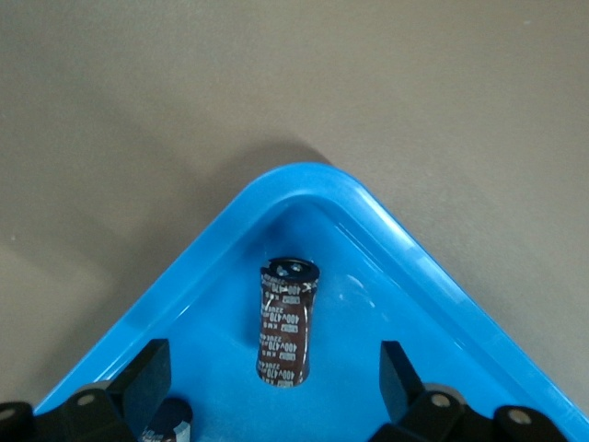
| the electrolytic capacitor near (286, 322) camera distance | 0.171 metres |
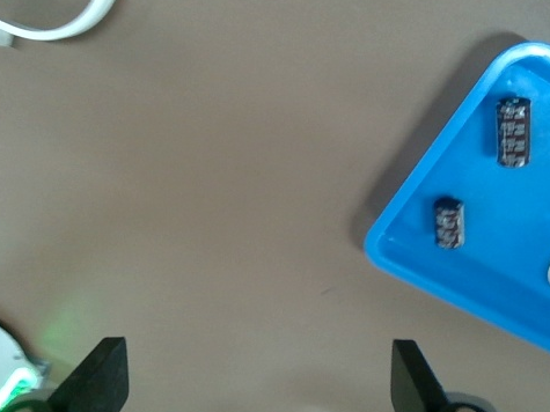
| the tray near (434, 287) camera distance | 0.490 metres |
